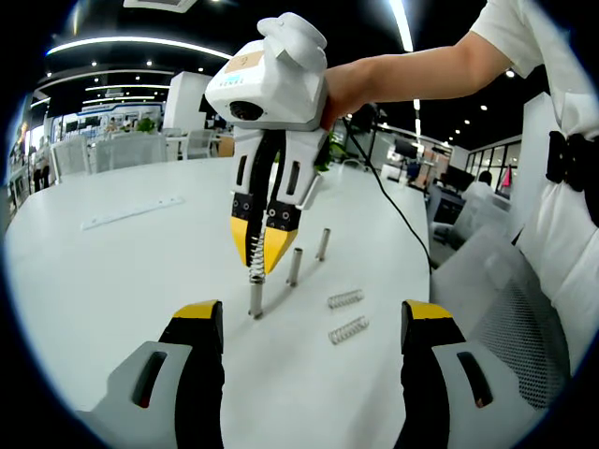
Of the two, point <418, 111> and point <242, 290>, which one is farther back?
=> Point <418, 111>.
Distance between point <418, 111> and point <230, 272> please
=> 6007 mm.
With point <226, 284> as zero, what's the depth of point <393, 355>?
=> -64 mm.
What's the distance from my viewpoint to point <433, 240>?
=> 1371 mm.
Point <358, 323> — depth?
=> 221 mm.
